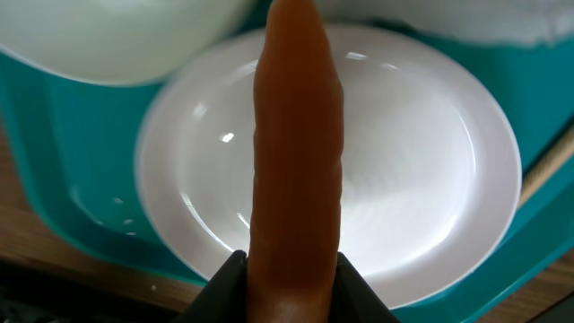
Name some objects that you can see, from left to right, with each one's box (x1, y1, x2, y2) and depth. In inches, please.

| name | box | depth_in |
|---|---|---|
| teal tray | [0, 29, 574, 323] | 6.7 |
| white bowl | [0, 0, 254, 84] | 4.1 |
| white oval plate | [137, 26, 521, 308] | 5.8 |
| wooden stick | [519, 125, 574, 207] | 5.2 |

